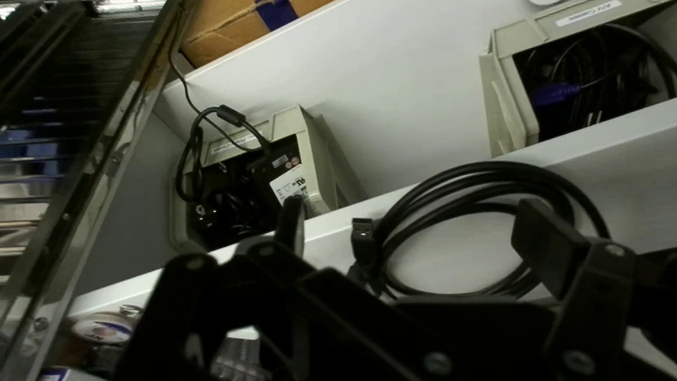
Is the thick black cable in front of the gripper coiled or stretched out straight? Coiled up
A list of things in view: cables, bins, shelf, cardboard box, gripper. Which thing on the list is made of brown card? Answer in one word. Box
Is the point at (427, 151) nearer the camera than the point at (53, 237), or is it the reverse? the point at (53, 237)
Is the point at pixel (365, 238) nearer the camera than the point at (340, 324), or is it the reverse? the point at (340, 324)
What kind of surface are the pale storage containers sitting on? They are sitting on a white shelf.
